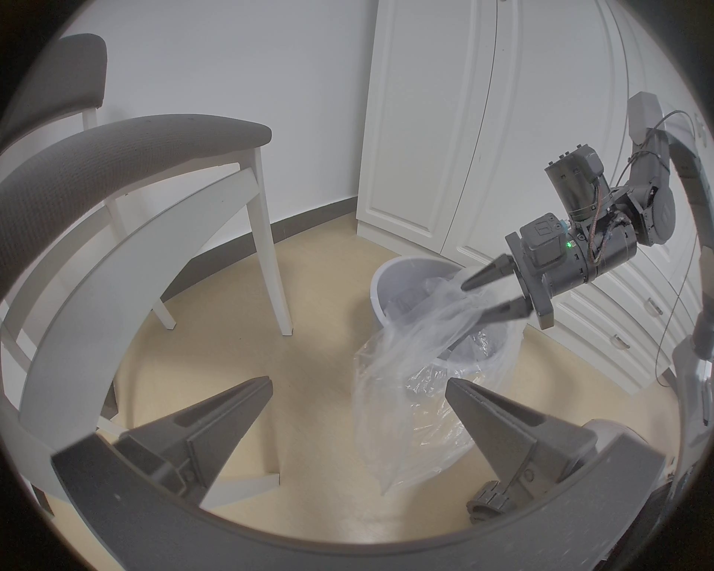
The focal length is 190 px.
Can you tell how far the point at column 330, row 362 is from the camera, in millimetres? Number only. 436
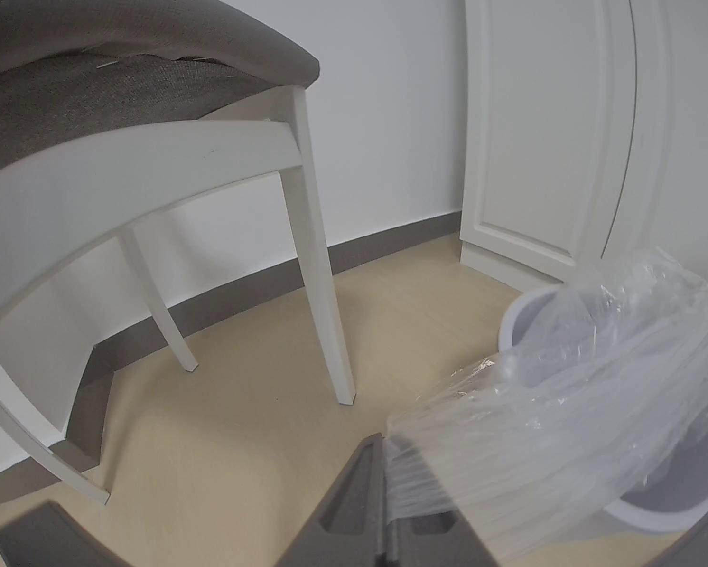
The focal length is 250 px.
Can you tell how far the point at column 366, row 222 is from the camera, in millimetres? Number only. 787
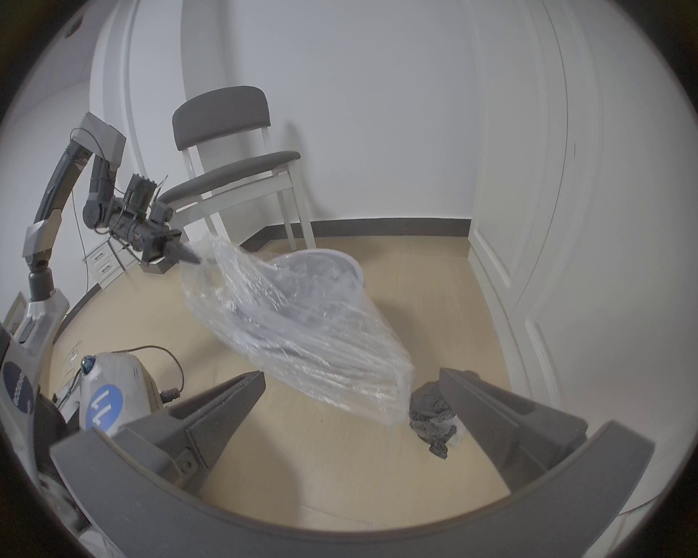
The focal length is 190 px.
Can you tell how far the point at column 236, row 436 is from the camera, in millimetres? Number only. 295
